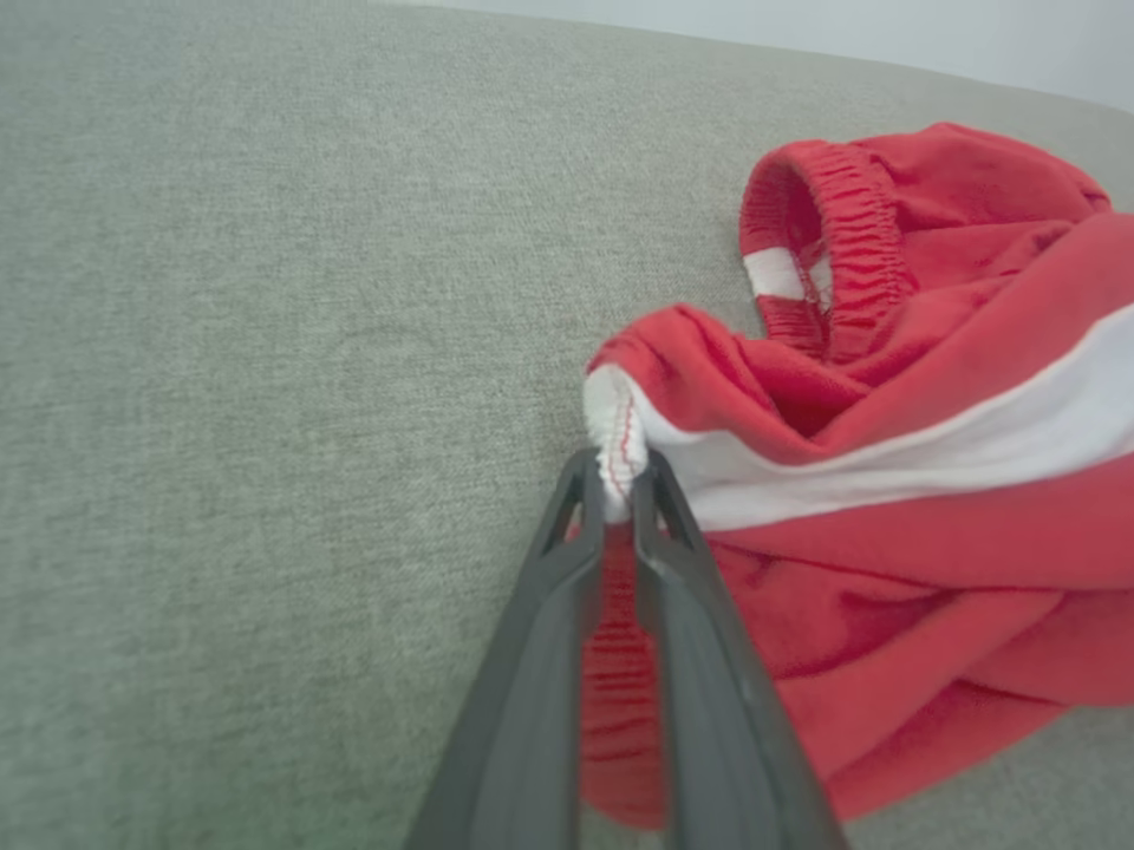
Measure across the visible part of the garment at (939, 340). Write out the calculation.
True size ≈ 14.5 cm
Edge pixels: (868, 140), (1071, 705)
Apparent size = √((1071 − 868)² + (705 − 140)²) = 600 px
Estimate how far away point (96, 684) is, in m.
0.086
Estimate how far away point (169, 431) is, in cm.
10.8
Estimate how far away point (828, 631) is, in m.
0.107
